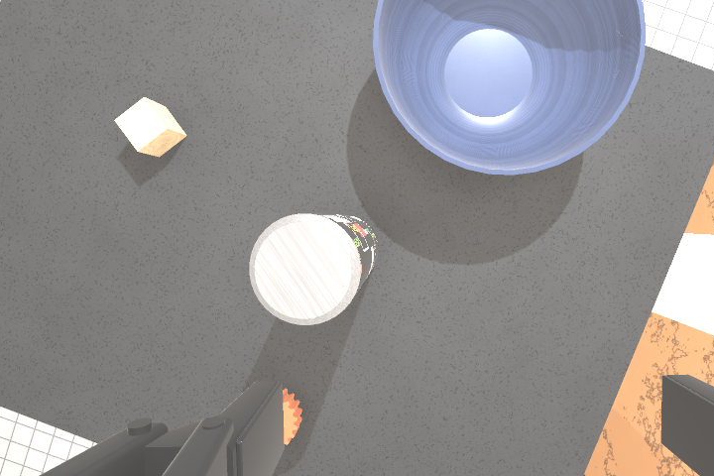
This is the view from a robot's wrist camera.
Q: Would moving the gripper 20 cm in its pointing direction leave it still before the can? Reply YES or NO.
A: NO.
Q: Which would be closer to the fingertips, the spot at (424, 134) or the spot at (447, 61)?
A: spot at (424, 134)
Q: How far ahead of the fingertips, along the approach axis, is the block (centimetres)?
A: 18.9
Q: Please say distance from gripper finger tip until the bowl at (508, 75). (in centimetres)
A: 26.8
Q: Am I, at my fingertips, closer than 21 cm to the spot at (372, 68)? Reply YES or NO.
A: NO.
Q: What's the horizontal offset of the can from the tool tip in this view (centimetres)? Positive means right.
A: -6.0
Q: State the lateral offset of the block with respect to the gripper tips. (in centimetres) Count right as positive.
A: -19.5
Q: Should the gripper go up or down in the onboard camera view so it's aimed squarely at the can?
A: up
